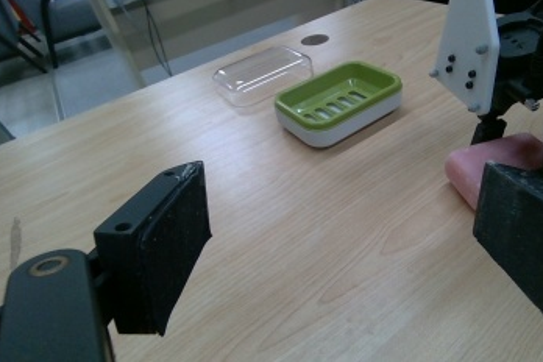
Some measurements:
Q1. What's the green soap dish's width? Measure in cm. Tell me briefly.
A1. About 13.8 cm across.

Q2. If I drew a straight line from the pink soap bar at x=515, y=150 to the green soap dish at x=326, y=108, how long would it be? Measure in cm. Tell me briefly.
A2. Around 20.0 cm.

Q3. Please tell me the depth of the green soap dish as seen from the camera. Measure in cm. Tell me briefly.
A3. Roughly 39.5 cm.

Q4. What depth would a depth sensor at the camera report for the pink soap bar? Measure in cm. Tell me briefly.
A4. Close to 27.0 cm.

